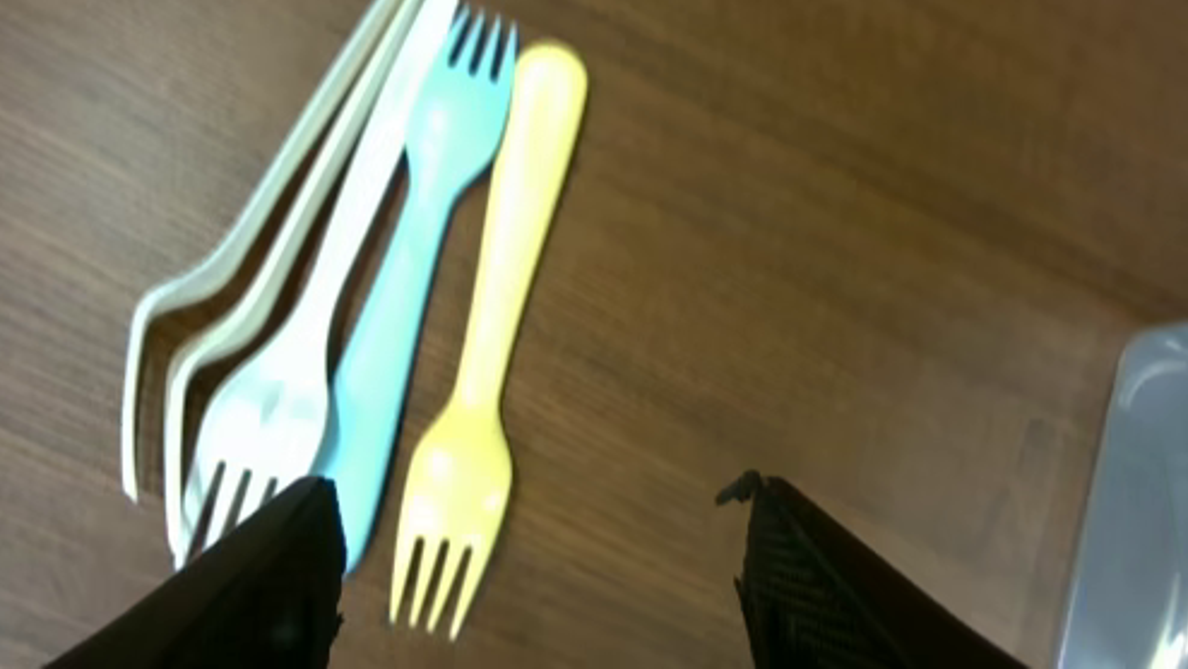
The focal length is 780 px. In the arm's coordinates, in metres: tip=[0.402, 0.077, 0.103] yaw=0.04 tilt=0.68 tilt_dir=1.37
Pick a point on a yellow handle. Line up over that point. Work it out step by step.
Yellow handle: pixel (551, 70)
Going straight down, the gripper lands at: (465, 452)
Gap right in the picture ≈ 0.022 m
Gap up in the picture ≈ 0.105 m
Picture right, in the arm's axes = (cos(yaw), sin(yaw)) = (cos(0.04), sin(0.04)) = (0.999, 0.040)
Picture up, in the arm's axes = (-sin(yaw), cos(yaw)) = (-0.040, 0.999)
Move = gap right × picture right + gap up × picture up = 0.022 × (0.999, 0.040) + 0.105 × (-0.040, 0.999) = (0.018, 0.106) m
New position = tip + move = (0.402, 0.077) + (0.018, 0.106) = (0.420, 0.183) m
Distance to move = √(0.018² + 0.106²) = 0.108 m
Lined up before the move (within 0.02 m)? 0.108 ≥ 0.02, so no
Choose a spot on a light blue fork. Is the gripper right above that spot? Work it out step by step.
Light blue fork: pixel (460, 111)
Going straight down, the gripper lands at: (465, 452)
Gap right in the picture ≈ -0.003 m
Gap up in the picture ≈ 0.090 m
Picture right, in the arm's axes = (cos(yaw), sin(yaw)) = (cos(0.04), sin(0.04)) = (0.999, 0.040)
Picture up, in the arm's axes = (-sin(yaw), cos(yaw)) = (-0.040, 0.999)
Move = gap right × picture right + gap up × picture up = -0.003 × (0.999, 0.040) + 0.090 × (-0.040, 0.999) = (-0.007, 0.090) m
New position = tip + move = (0.402, 0.077) + (-0.007, 0.090) = (0.395, 0.167) m
Distance to move = √((-0.007)² + 0.090²) = 0.090 m
Lined up (within 0.02 m)? 0.090 ≥ 0.02, so no
